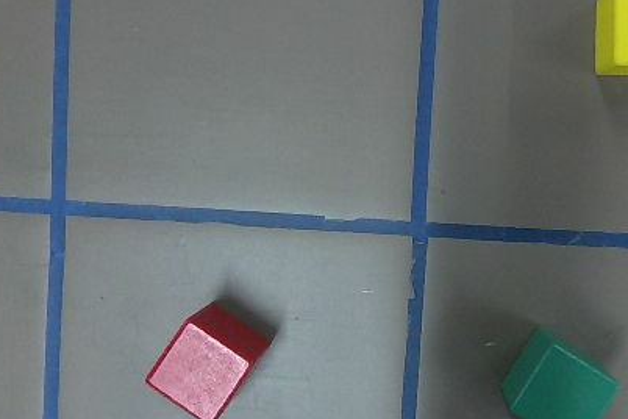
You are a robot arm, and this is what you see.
How wide is the red block from the gripper's point of view?
a: 4.7 centimetres
b: 8.4 centimetres
c: 2.7 centimetres
d: 1.5 centimetres
Answer: a
Camera distance of the red block?
a: 70.4 centimetres
b: 43.0 centimetres
Answer: b
